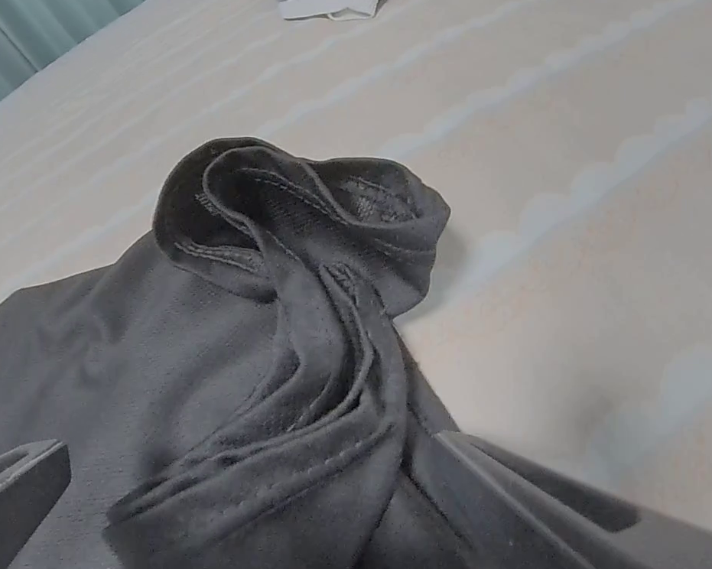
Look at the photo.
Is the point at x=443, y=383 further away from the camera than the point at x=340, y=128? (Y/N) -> N
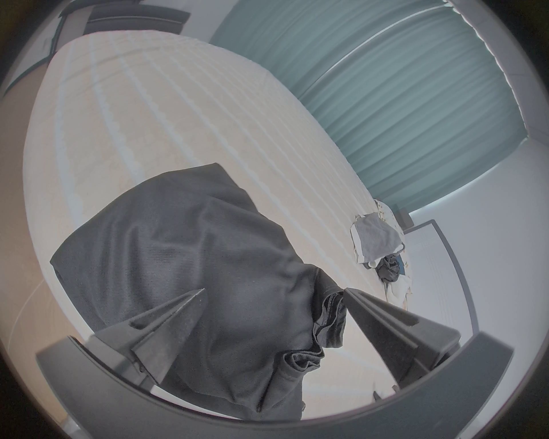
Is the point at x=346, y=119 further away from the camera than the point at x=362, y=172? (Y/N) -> N
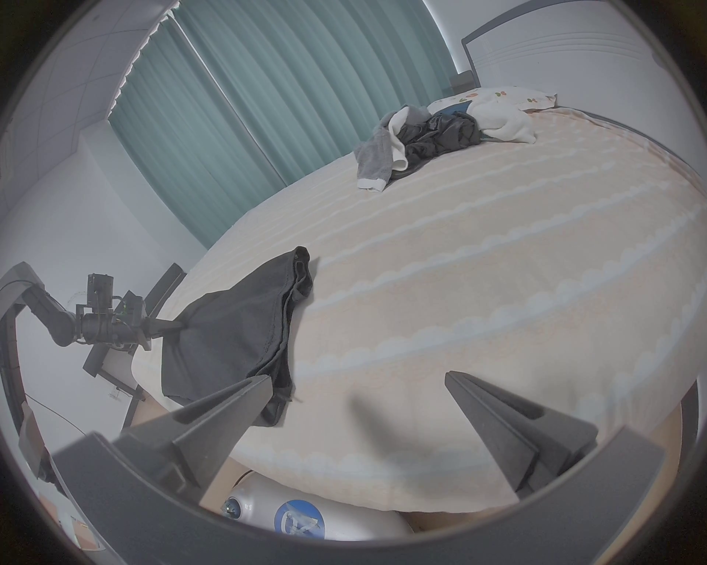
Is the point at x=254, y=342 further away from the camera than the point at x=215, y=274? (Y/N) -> N
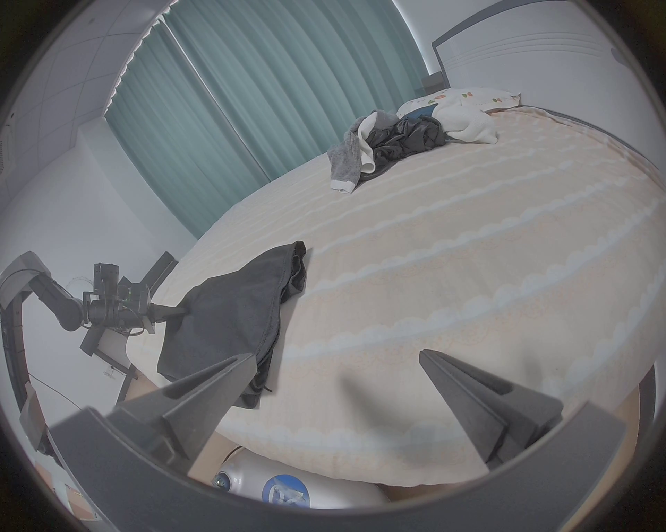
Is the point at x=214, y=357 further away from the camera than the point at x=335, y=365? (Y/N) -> Y
